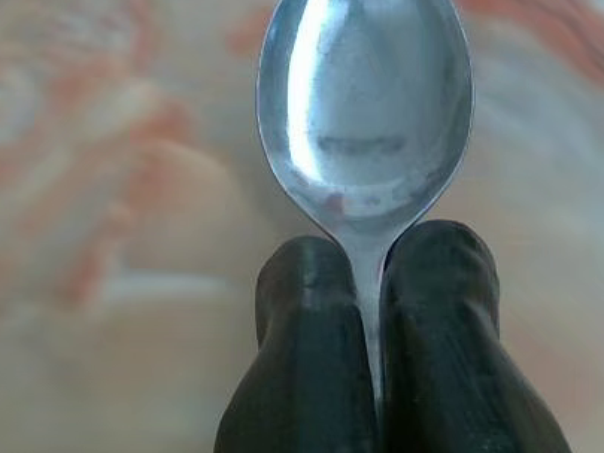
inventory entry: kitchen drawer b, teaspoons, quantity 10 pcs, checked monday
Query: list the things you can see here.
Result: a metal spoon, two black gripper fingers, a blurry patterned surface
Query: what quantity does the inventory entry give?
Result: 10 pcs
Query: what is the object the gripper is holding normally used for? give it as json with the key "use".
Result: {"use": "eating, scooping or stirring food"}
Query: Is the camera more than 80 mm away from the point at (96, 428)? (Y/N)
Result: Y
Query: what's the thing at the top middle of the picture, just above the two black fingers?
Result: it's a shiny metal spoon.
